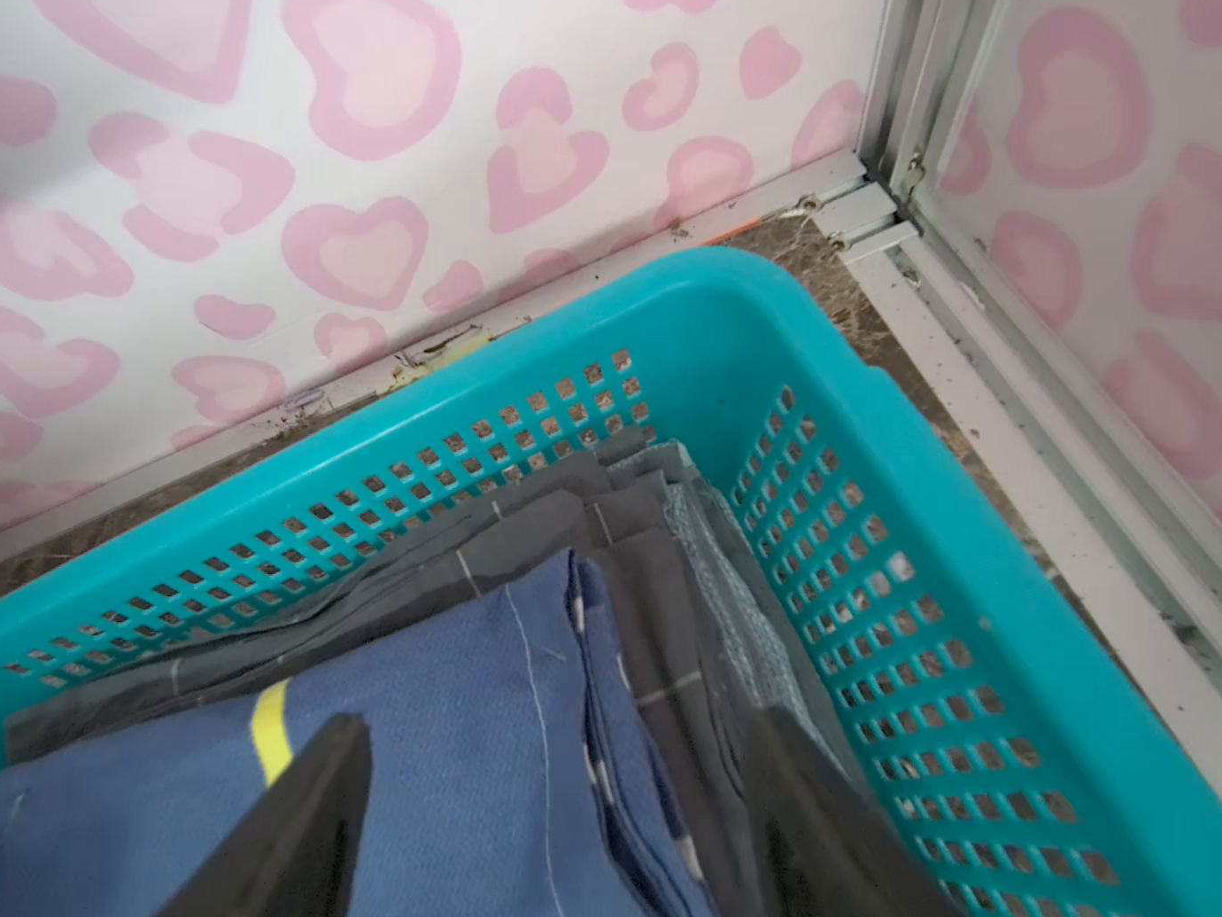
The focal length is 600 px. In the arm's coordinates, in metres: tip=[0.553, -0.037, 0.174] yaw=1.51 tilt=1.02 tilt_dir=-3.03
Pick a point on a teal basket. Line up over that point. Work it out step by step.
Teal basket: pixel (1047, 799)
Where the gripper would land: (615, 763)
Gap right in the picture ≈ 0.096 m
Gap up in the picture ≈ -0.007 m
Picture right, in the arm's axes = (cos(yaw), sin(yaw)) = (cos(1.51), sin(1.51)) = (0.061, 0.998)
Picture up, in the arm's axes = (-sin(yaw), cos(yaw)) = (-0.998, 0.061)
Move = gap right × picture right + gap up × picture up = 0.096 × (0.061, 0.998) + (-0.007) × (-0.998, 0.061) = (0.013, 0.095) m
New position = tip + move = (0.553, -0.037) + (0.013, 0.095) = (0.566, 0.058) m
Length of the move = √(0.013² + 0.095²) = 0.096 m
Already lined up (within 0.02 m)? 0.096 ≥ 0.02, so no
